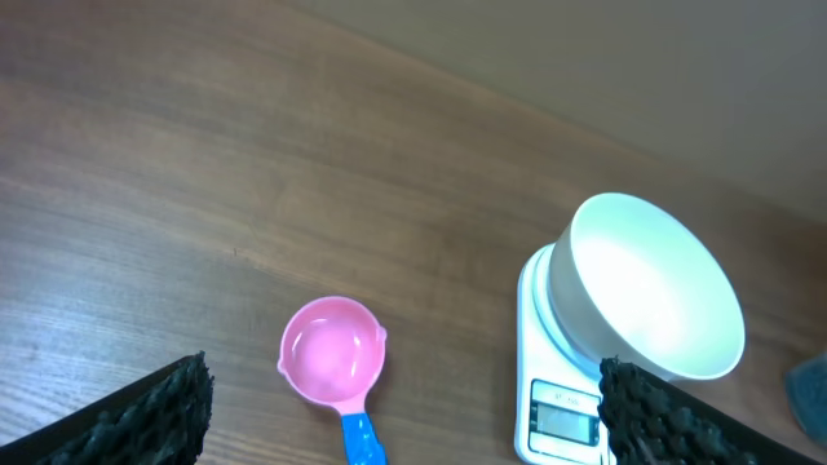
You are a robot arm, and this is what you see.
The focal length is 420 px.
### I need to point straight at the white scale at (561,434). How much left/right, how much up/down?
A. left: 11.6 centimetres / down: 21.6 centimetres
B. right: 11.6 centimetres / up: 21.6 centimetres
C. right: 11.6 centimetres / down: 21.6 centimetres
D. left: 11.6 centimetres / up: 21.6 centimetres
C. right: 11.6 centimetres / down: 21.6 centimetres

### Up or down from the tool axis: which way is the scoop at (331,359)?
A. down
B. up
A. down

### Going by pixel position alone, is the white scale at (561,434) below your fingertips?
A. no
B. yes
B. yes

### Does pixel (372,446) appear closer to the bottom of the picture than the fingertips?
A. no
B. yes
B. yes

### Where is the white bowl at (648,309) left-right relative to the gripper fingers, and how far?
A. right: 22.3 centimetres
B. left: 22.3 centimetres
A. right: 22.3 centimetres

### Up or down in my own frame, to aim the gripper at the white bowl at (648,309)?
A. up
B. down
B. down

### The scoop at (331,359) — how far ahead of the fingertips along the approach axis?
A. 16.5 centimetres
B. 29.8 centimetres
A. 16.5 centimetres

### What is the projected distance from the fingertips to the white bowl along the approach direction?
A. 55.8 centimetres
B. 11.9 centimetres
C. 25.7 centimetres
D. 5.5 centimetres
C. 25.7 centimetres

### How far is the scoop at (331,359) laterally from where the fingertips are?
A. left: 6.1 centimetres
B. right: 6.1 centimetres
A. left: 6.1 centimetres

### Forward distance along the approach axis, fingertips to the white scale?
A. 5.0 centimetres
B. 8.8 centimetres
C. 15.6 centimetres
C. 15.6 centimetres

